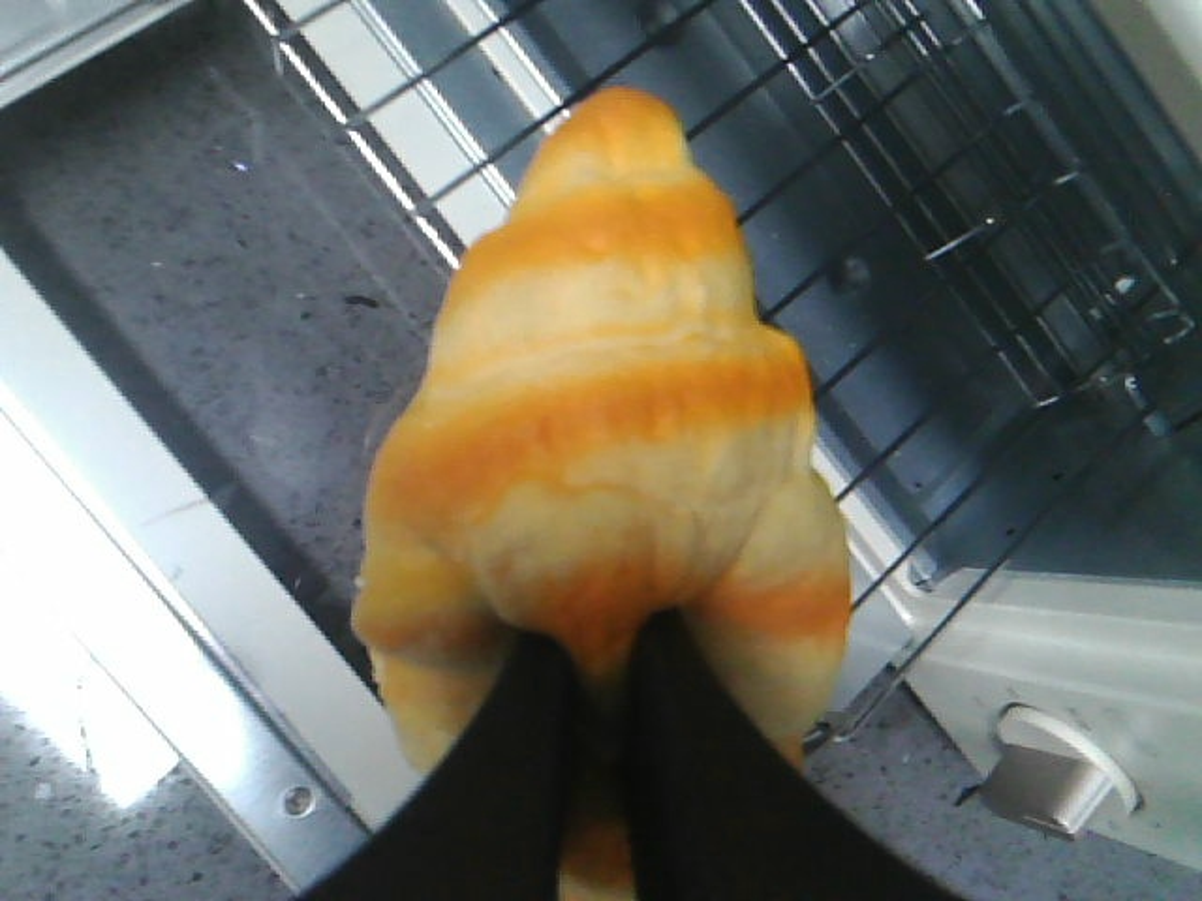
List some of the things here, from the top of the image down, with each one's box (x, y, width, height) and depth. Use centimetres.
- metal wire rack: [246, 0, 956, 736]; 30.0 cm
- white toaster oven: [0, 0, 1202, 886]; 30.1 cm

